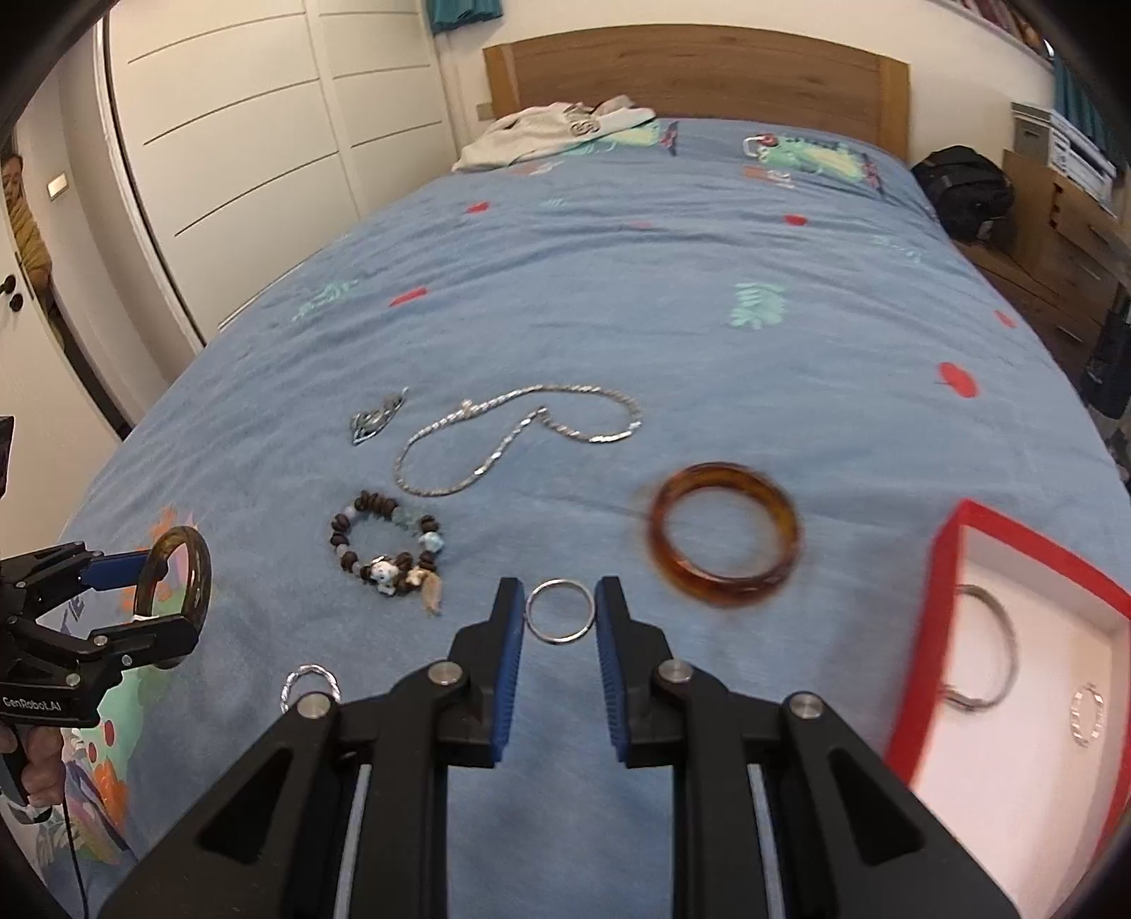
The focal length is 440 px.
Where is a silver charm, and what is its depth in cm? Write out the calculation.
Location: (469, 410)
Edge pixels: (394, 467), (624, 394)
Size in the image = √((624 - 394)² + (467 - 394)²) = 241 px
Actual size ≈ 15.0 cm
Distance from the camera = focal length × actual size / size in the image = 440 × 15.0 / 241 = 27.4 cm
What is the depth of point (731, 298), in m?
0.343
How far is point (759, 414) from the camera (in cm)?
24.4
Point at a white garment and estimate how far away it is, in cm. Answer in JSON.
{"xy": [536, 132], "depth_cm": 98.1}
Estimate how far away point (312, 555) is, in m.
0.226
